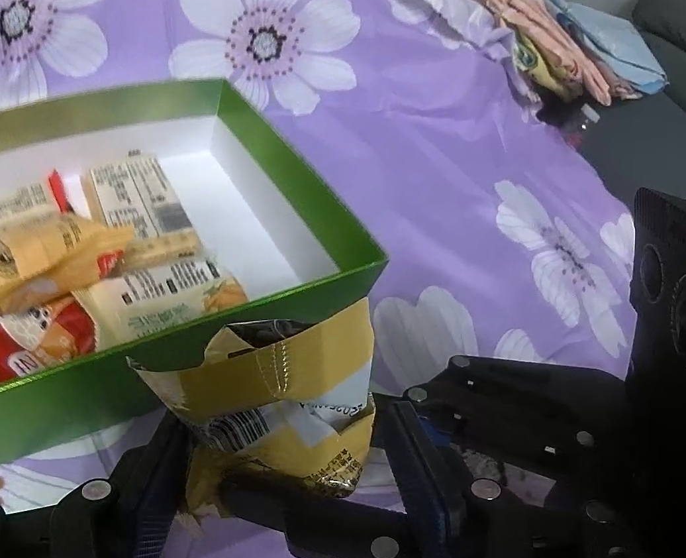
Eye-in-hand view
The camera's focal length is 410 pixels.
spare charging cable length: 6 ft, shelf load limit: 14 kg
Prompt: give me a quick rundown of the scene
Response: A black gripper is holding a crumpled yellow wrapper with a barcode in front of an open green box with a white interior. The box has several packaged snacks in it and sits on a purple cloth with white flowers. Some folded fabric is piled in the top right corner, by a dark grey surface.

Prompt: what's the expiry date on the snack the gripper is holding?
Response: can't tell from this photo

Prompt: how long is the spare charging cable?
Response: 6 ft

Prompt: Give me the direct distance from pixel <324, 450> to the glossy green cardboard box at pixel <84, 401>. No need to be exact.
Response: about 10 centimetres

